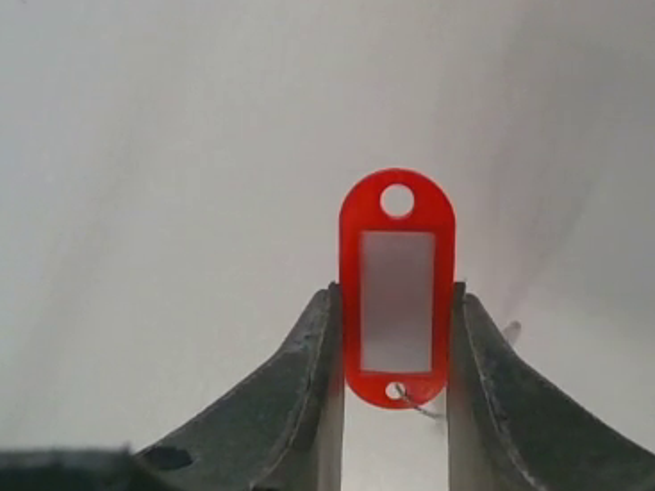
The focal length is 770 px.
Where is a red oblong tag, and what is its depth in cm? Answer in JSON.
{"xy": [397, 238], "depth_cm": 14.0}
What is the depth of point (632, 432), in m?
0.196
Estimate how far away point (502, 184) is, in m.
0.203
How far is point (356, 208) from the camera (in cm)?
14.0
